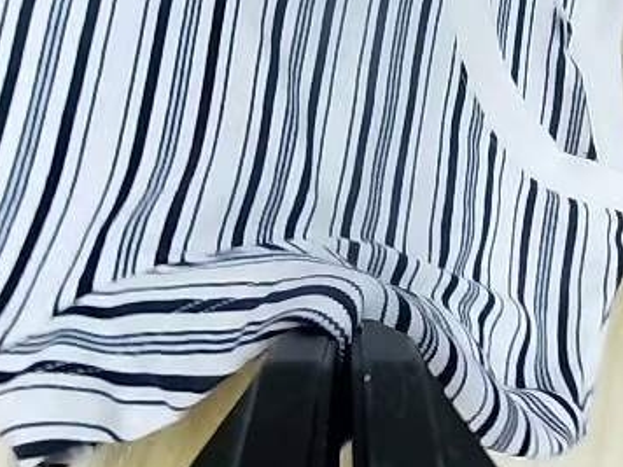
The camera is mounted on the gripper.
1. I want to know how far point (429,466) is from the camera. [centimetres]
5.7 centimetres
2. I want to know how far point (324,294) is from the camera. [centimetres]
12.1 centimetres
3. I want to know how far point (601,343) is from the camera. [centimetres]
19.5 centimetres
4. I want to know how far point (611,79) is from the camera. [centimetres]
22.5 centimetres
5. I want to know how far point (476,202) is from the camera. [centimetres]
17.9 centimetres
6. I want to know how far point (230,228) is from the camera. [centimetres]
15.1 centimetres
